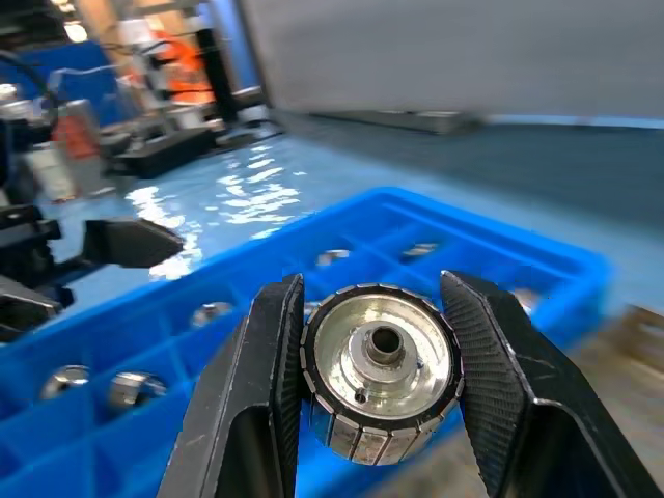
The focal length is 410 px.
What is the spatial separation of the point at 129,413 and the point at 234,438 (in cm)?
22.0

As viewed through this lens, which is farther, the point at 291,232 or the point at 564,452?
the point at 291,232

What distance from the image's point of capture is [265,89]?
1.28 m

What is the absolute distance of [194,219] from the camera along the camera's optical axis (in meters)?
0.59

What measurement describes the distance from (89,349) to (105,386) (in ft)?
0.15

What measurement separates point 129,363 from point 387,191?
25.3 centimetres

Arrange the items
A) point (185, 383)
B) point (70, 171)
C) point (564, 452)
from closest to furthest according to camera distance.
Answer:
1. point (564, 452)
2. point (185, 383)
3. point (70, 171)

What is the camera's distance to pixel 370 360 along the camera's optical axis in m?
0.08

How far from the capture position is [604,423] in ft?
0.19

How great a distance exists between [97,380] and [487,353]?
26.4cm

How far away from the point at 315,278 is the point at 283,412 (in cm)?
24.9

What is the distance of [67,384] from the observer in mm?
271

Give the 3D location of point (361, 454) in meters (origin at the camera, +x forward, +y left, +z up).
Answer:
(0.079, -0.008, -0.040)

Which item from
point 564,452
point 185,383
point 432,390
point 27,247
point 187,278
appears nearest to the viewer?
point 564,452

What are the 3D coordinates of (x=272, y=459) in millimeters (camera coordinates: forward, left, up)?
(63, 8, -33)

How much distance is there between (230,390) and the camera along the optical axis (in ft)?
0.20

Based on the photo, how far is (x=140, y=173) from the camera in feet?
2.86

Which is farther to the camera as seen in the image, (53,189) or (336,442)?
(53,189)

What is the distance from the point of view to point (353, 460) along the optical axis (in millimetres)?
81

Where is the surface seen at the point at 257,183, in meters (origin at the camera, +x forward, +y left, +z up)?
(0.689, 0.109, 0.112)

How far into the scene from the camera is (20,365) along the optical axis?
27.3 cm

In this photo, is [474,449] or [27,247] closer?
[474,449]
